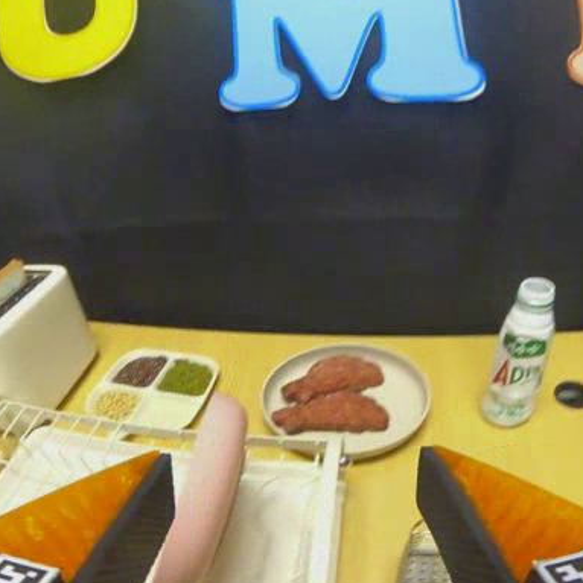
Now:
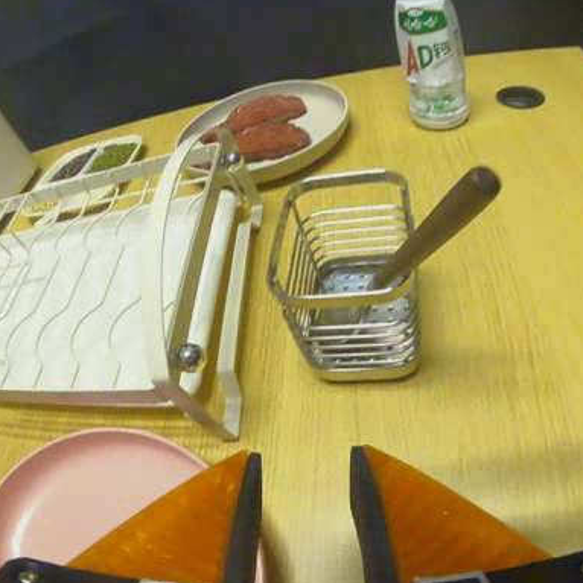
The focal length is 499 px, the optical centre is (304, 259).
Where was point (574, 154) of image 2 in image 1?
out of view
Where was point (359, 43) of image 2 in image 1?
[441, 313]
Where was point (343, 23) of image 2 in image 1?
[431, 291]
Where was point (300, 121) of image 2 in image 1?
[378, 393]
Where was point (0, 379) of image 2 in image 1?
out of view
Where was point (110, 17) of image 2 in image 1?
[207, 222]
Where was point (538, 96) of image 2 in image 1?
out of view
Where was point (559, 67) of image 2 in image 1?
out of view
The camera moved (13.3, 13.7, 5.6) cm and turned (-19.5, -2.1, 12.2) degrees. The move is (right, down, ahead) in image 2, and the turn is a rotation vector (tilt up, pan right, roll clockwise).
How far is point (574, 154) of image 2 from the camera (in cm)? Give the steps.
Same point in image 1: out of view, so can't triangulate
Estimated depth ≈ 40.2 cm
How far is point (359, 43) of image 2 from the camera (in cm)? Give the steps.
Same point in image 1: (441, 313)
Lens distortion: too large to triangulate
Estimated depth ≈ 63.4 cm
